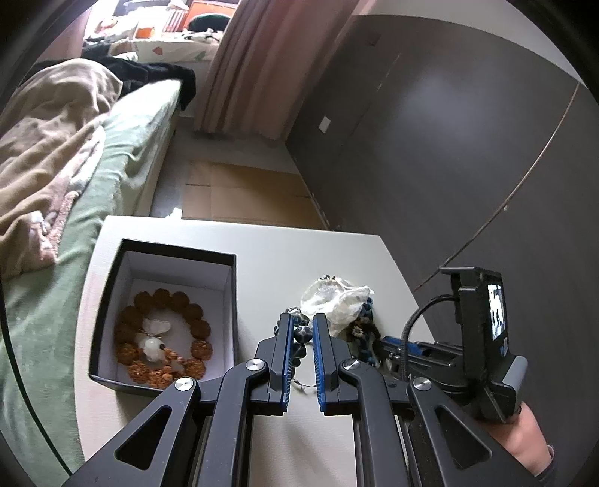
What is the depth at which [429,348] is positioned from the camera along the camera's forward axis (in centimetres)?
21.3

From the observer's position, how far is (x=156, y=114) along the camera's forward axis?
462mm

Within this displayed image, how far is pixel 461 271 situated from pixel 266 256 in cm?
21.2

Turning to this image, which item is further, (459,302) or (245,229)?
(245,229)

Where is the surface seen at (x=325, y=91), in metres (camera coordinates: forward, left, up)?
(1.134, -0.149, 1.034)

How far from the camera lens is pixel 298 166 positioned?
141.1 centimetres

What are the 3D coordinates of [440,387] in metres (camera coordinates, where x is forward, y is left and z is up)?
(0.121, -0.097, -0.088)

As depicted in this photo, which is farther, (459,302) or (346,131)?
(346,131)

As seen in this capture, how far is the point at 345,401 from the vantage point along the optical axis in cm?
6.6

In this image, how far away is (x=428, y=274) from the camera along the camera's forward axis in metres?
0.66

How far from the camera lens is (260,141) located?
148.9cm

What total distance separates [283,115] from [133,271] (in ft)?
4.99

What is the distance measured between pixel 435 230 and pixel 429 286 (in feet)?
0.58

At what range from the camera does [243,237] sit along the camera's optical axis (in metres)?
0.28

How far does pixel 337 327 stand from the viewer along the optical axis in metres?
0.23

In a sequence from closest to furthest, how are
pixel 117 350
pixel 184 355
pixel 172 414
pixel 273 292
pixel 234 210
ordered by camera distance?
pixel 172 414
pixel 117 350
pixel 184 355
pixel 273 292
pixel 234 210

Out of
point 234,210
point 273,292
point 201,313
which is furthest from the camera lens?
point 234,210

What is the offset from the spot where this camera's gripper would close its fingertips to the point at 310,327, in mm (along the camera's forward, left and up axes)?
(-5, -5, -3)

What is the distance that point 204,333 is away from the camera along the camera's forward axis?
176 mm

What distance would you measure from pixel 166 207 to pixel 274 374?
0.96m

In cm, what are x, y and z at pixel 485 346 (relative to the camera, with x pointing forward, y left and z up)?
(10.8, -12.2, -5.7)

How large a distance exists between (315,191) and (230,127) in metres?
0.75

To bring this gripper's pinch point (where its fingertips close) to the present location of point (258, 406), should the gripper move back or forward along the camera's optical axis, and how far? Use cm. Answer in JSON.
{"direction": "back", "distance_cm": 6.6}

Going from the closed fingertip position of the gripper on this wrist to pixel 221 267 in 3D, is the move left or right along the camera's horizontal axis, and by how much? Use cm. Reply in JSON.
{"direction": "left", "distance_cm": 6.8}

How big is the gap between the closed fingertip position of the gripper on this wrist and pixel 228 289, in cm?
8.1

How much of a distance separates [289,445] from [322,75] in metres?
1.68
